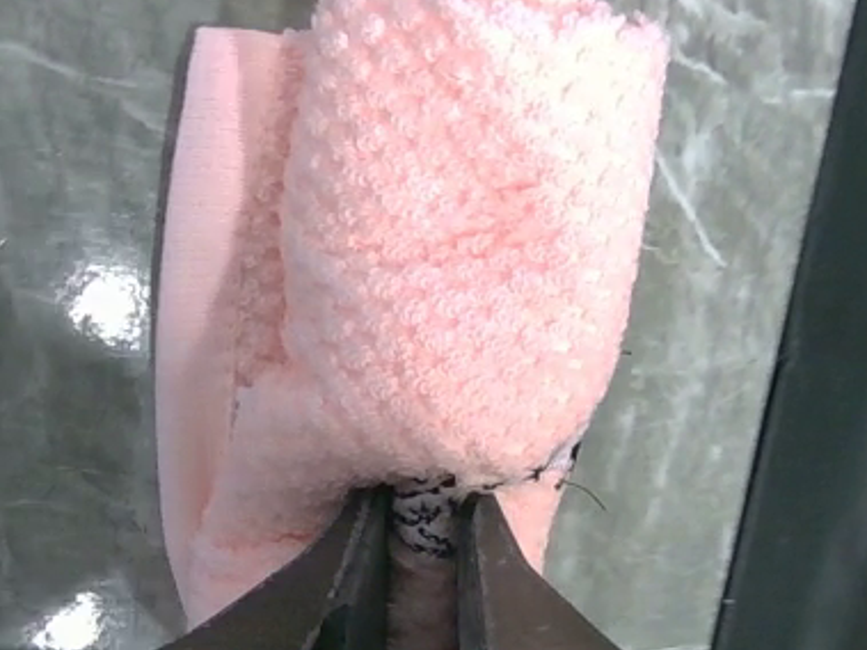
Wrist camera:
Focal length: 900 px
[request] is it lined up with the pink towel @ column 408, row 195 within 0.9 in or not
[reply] no
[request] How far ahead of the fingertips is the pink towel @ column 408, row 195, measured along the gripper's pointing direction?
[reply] It's 1.8 cm.
